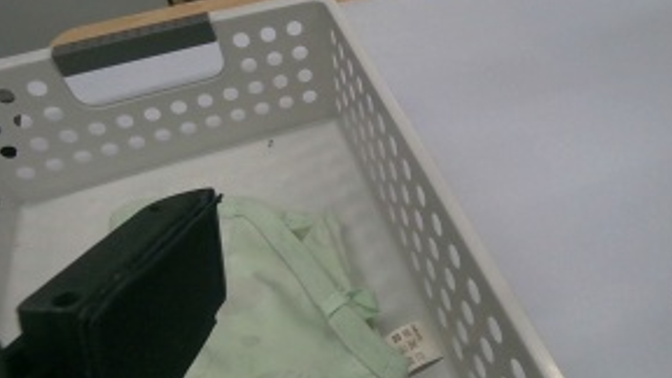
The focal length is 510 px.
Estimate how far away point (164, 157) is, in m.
0.301
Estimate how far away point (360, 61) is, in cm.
23.5
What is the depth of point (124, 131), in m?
0.283
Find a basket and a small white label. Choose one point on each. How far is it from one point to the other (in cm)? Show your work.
Basket: pixel (234, 101), depth ≈ 29.6 cm
Small white label: pixel (411, 339), depth ≈ 22.9 cm
Difference in the image plane ≈ 15.5 cm
Depth difference = 29.6 - 22.9 = 6.7 cm
Total distance = √(difference in the image plane² + depth difference²) = √(15.5² + 6.7²) = 16.9 cm
